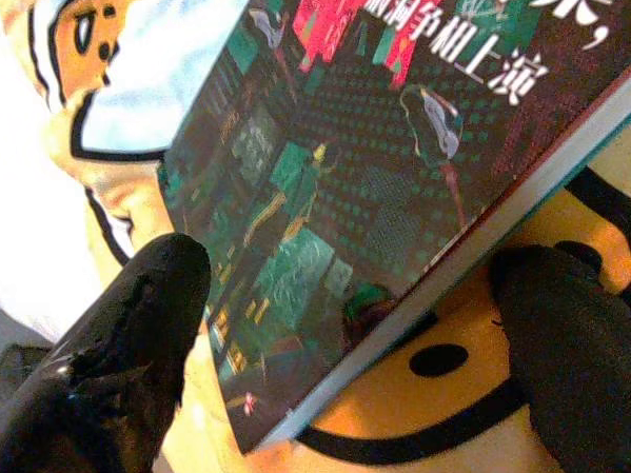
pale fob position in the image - not in the image
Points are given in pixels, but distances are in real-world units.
distance point (93, 232) to point (567, 298) - 9 inches
cover position in the image - (402, 136)
